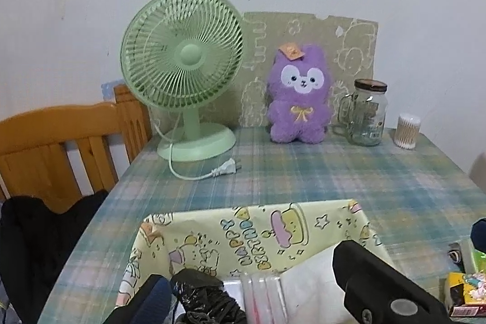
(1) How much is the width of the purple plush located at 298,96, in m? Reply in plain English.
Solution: The real-world width of the purple plush located at 298,96 is close to 0.131 m.
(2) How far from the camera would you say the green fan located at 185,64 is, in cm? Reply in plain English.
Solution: The green fan located at 185,64 sits 38.1 cm from the camera.
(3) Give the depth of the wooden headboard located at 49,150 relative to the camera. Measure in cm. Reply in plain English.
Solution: The depth of the wooden headboard located at 49,150 is 61.0 cm.
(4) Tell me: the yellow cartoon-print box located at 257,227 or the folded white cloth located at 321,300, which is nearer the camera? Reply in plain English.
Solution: Comparing the yellow cartoon-print box located at 257,227 and the folded white cloth located at 321,300, the smaller distance from the camera belongs to the folded white cloth.
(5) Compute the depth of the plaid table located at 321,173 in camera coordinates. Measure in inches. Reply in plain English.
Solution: In camera coordinates, the plaid table located at 321,173 has a depth of 19.2 in.
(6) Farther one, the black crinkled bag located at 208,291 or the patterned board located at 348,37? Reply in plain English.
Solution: Out of the black crinkled bag located at 208,291 and the patterned board located at 348,37, the one further from the camera is the patterned board.
